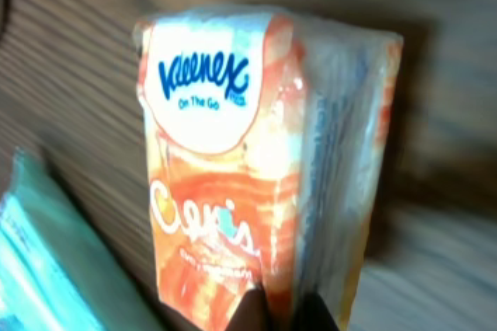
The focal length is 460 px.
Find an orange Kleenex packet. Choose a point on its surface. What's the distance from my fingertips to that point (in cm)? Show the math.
Where the fingertips would meet: at (288, 315), depth: about 9.5 cm
Orange Kleenex packet: at (267, 80), depth: about 7.8 cm
Ahead = object depth - fingertip depth = 7.8 - 9.5 = -1.7 cm
Right of the fingertips: about -0.4 cm
Down from the fingertips: about -4.6 cm
Total distance = sqrt(ahead^2 + right^2 + down^2) = sqrt((-1.7)^2 + (-0.4)^2 + (-4.6)^2) = 4.9 cm
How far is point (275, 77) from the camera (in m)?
0.077
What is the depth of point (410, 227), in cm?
11.2
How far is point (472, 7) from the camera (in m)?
0.091
